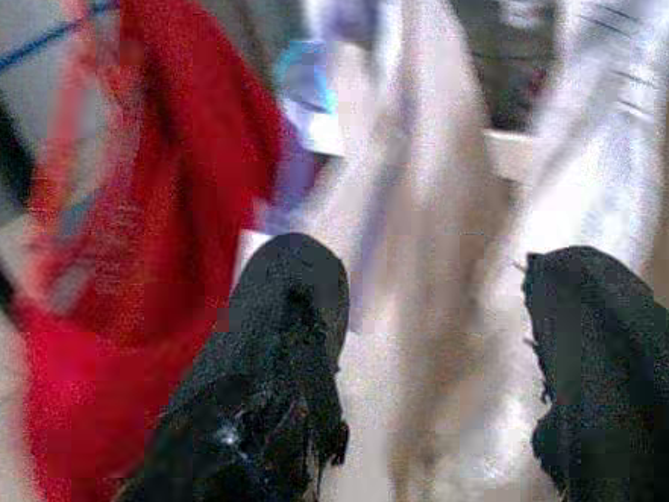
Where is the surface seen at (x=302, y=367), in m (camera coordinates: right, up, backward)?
(-0.004, -0.014, -0.074)

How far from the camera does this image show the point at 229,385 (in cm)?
6.5

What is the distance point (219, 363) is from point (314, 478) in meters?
0.019

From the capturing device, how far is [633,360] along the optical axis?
0.226 feet

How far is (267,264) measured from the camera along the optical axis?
84mm

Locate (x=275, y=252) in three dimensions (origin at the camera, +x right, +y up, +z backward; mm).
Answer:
(-8, 0, -88)

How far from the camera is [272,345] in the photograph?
0.070 meters

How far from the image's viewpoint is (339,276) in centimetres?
9.4

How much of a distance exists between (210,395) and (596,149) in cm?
16.8

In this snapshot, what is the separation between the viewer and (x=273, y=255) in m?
0.087

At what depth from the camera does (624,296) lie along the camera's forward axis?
0.076 meters

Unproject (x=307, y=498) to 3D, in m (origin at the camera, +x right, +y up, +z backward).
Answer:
(-0.003, -0.029, -0.073)

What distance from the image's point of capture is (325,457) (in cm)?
7.8

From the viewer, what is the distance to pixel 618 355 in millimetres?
72
